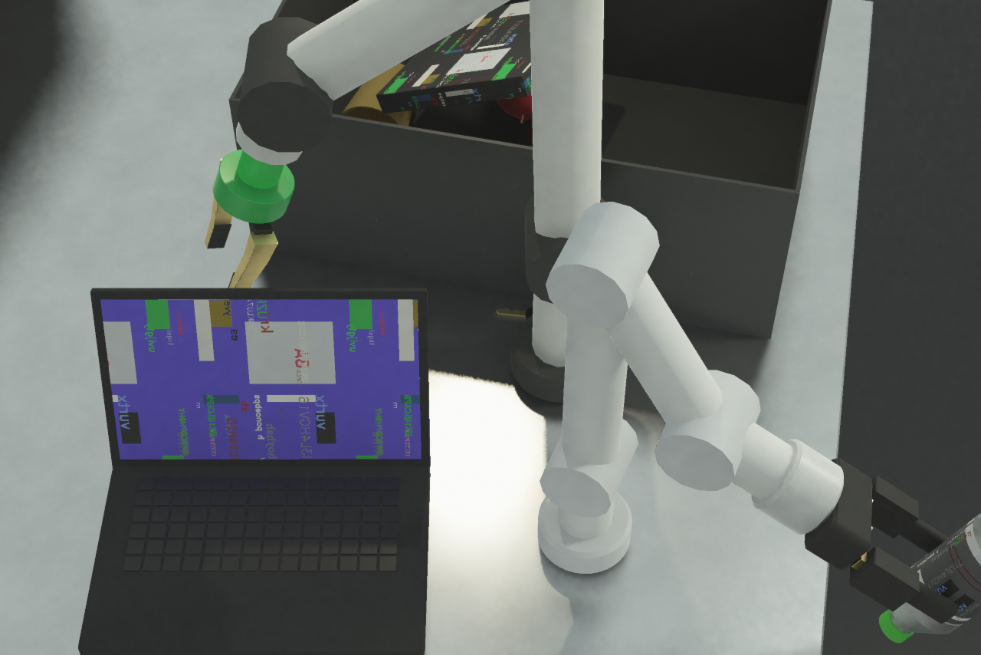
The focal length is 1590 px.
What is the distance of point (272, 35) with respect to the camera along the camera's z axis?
4.664ft

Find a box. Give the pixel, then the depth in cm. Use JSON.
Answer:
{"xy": [467, 65], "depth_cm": 180.9}

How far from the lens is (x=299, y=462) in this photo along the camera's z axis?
5.304 ft

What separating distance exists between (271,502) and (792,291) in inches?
24.94

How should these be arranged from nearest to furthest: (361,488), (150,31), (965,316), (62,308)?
(361,488)
(62,308)
(150,31)
(965,316)

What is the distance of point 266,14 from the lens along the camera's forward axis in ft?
6.977

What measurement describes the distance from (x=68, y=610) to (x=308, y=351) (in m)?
0.336

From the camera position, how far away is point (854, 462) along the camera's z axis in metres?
2.444

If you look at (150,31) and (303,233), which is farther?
(150,31)

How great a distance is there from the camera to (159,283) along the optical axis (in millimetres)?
1804

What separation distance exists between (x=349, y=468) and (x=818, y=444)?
48.4 centimetres

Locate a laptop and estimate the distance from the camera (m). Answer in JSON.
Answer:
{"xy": [263, 472], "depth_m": 1.615}

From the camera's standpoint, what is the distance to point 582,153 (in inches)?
57.20

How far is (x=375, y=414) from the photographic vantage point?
159.1 centimetres

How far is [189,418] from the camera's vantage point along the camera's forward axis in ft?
5.226

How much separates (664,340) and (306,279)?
629 mm

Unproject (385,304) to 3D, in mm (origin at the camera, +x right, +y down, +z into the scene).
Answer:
(-102, -23, 1535)

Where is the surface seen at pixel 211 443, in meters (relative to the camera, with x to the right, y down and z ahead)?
(-0.282, 0.117, 1.606)

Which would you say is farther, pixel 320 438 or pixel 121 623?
pixel 320 438
